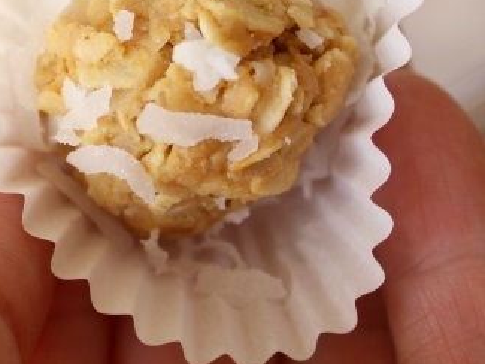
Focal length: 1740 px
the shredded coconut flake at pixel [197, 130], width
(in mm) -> 3mm
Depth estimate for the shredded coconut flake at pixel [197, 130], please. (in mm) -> 190mm
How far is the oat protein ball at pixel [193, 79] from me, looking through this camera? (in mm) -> 189mm
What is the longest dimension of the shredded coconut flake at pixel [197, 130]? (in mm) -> 13mm
